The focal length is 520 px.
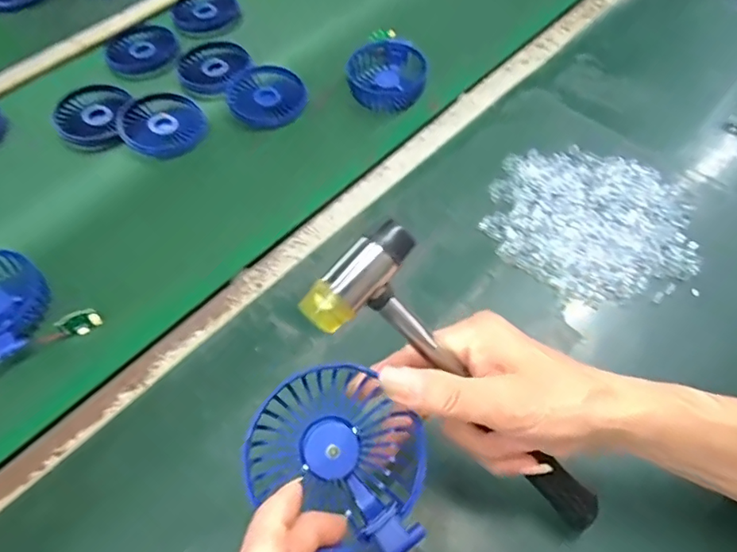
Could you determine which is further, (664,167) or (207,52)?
(207,52)

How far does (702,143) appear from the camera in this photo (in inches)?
20.89

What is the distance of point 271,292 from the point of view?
44.1 centimetres

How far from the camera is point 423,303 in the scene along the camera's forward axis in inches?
17.68

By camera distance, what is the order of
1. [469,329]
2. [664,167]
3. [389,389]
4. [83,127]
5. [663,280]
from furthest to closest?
1. [83,127]
2. [664,167]
3. [663,280]
4. [469,329]
5. [389,389]

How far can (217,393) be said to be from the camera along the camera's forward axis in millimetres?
408

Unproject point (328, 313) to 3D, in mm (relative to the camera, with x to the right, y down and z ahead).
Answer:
(-18, 17, 237)

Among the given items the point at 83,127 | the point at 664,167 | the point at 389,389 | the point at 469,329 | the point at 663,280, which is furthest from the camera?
the point at 83,127

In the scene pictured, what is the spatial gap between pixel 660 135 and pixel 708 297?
0.194 metres

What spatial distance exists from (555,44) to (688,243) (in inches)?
11.85

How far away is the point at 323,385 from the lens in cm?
28.5

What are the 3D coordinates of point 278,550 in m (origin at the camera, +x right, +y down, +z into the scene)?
(-0.034, 0.104, 0.195)

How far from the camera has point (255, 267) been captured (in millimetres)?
465

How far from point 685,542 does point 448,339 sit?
214 millimetres

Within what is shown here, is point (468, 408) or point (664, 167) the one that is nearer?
point (468, 408)

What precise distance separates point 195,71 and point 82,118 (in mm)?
134

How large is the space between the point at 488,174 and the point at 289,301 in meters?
0.233

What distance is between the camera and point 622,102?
1.863 feet

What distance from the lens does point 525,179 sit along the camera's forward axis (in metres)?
0.496

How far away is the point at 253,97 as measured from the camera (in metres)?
0.579

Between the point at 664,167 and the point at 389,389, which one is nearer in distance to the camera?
the point at 389,389

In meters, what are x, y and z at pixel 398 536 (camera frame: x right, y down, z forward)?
(0.014, 0.125, 0.249)

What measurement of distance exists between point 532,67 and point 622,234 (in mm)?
251
